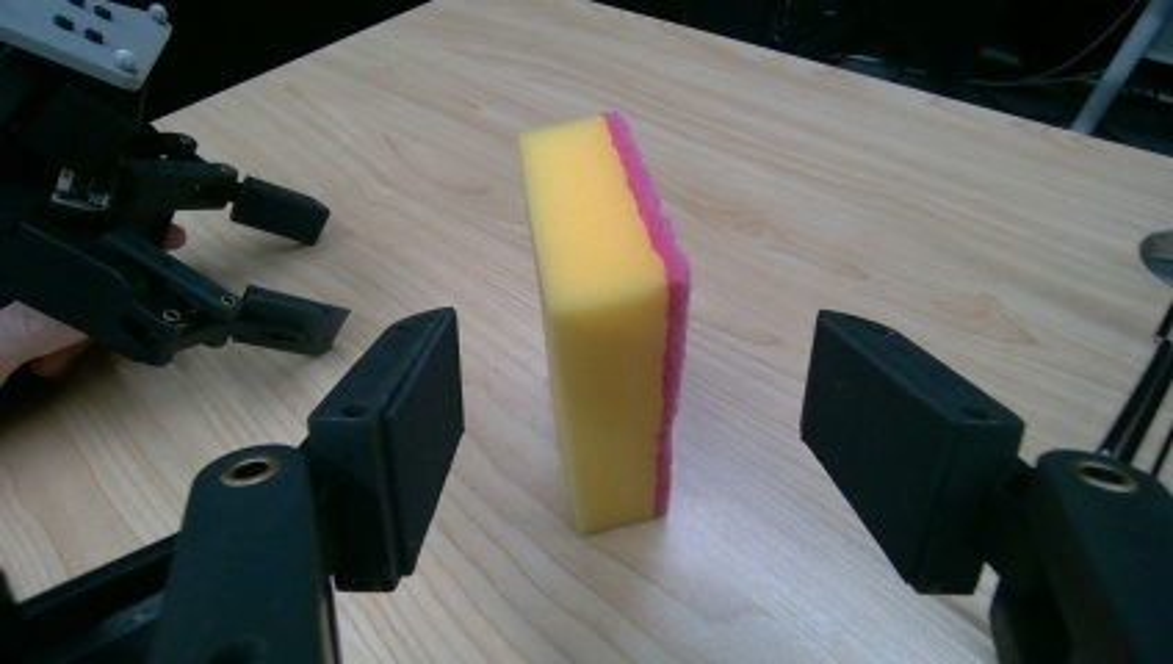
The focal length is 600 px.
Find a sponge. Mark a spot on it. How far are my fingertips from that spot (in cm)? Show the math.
Where the fingertips would meet: at (633, 366), depth ≈ 11.2 cm
Sponge: at (612, 264), depth ≈ 12.2 cm
Ahead = object depth - fingertip depth = 12.2 - 11.2 = 1.0 cm
Right of the fingertips ≈ -0.3 cm
Down from the fingertips ≈ -2.0 cm
Distance = sqrt(ahead^2 + right^2 + down^2) = sqrt(1.0^2 + (-0.3)^2 + (-2.0)^2) = 2.3 cm
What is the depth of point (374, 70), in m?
0.445
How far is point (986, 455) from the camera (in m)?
0.070
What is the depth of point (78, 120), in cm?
18.8
